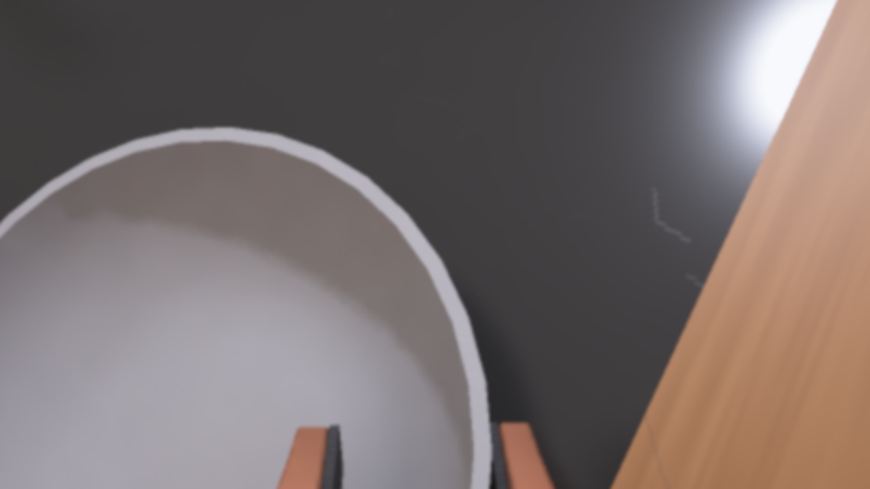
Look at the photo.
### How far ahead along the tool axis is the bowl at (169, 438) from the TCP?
Around 2.0 centimetres.

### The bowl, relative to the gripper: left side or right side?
Left.

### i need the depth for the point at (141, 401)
Around 18.0 centimetres.

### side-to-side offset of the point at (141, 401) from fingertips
6.9 centimetres left.

